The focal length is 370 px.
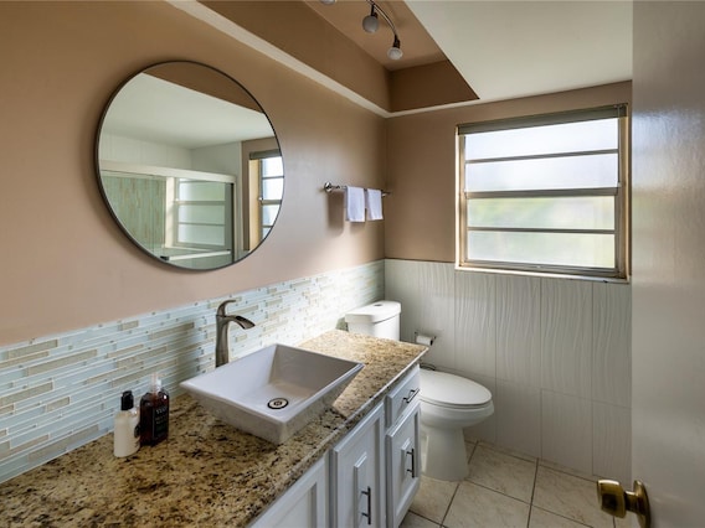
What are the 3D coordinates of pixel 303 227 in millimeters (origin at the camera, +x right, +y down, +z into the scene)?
(-261, -196, 1971)

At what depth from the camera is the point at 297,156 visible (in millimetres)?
1897

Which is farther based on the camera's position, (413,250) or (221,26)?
(413,250)

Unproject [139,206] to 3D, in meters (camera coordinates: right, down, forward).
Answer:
(-0.71, -0.19, 1.24)

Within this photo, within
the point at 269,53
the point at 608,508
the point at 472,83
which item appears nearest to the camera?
the point at 608,508

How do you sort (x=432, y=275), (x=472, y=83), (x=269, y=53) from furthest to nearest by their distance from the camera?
(x=432, y=275) > (x=472, y=83) > (x=269, y=53)

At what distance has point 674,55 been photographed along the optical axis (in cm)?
50

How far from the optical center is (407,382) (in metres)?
1.66

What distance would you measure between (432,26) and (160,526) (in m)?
1.82

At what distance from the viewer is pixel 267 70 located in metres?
1.70

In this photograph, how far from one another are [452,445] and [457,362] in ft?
1.88

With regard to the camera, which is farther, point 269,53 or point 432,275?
point 432,275

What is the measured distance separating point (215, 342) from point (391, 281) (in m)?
1.54

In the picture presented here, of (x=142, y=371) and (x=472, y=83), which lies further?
(x=472, y=83)

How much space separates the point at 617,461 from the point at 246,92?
108 inches

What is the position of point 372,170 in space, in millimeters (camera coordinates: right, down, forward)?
(146, -658, 2581)

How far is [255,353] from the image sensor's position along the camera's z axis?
1503 mm

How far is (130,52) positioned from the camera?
120cm

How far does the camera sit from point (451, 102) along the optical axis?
7.80ft

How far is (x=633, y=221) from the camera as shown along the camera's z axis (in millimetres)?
724

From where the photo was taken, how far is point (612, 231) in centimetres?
213

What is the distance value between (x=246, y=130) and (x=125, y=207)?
0.63 metres

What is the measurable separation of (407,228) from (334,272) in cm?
76
